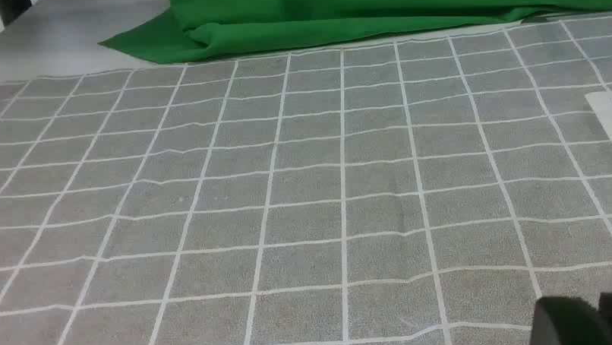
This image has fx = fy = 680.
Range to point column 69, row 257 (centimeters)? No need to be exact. Its depth is about 43 centimeters.
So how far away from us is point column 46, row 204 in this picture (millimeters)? About 493 millimeters from the camera.
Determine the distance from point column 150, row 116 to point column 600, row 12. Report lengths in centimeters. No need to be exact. Around 40 centimeters.
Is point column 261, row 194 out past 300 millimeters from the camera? yes
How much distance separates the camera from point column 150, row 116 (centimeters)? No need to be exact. Looks like 58 centimeters.
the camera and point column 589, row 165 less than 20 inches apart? yes
